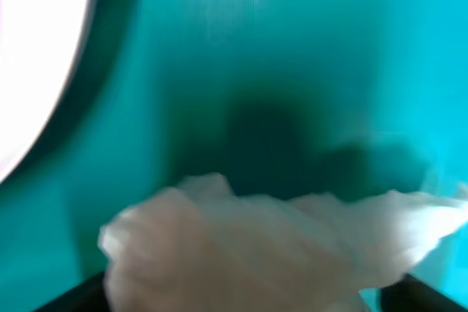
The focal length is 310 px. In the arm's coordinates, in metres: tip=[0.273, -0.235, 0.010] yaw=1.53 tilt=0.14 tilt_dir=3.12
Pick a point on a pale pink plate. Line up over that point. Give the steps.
Pale pink plate: at (18, 34)
Where the gripper would land: (255, 277)
Error right in the image: about -0.063 m
Error up in the image: about 0.070 m
Image right, in the arm's axes = (cos(yaw), sin(yaw)) = (cos(1.53), sin(1.53)) = (0.041, 0.999)
Image up, in the arm's axes = (-sin(yaw), cos(yaw)) = (-0.999, 0.041)
Move = error right * image right + error up * image up = -0.063 * (0.041, 0.999) + 0.070 * (-0.999, 0.041) = (-0.073, -0.060) m
New position = tip + move = (0.273, -0.235) + (-0.073, -0.060) = (0.200, -0.295) m
Distance to move = sqrt((-0.073)^2 + (-0.060)^2) = 0.094 m
Already lined up (within 0.02 m)? 0.094 >= 0.02, so no
